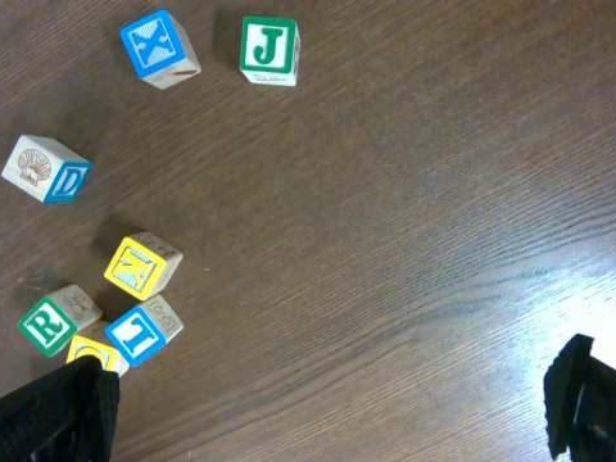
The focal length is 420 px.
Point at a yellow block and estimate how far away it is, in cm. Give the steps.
Location: (136, 268)
Edges: (115, 256), (156, 281)
Apparent span = sqrt((156 - 115)**2 + (281 - 256)**2) = 48 px
Physical span ~ 3.0 cm
Depth = focal length * physical span / apparent span = 420 * 3.0 / 48 = 26.2 cm
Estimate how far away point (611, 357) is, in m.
0.278
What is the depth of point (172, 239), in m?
0.283
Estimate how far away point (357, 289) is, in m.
0.281
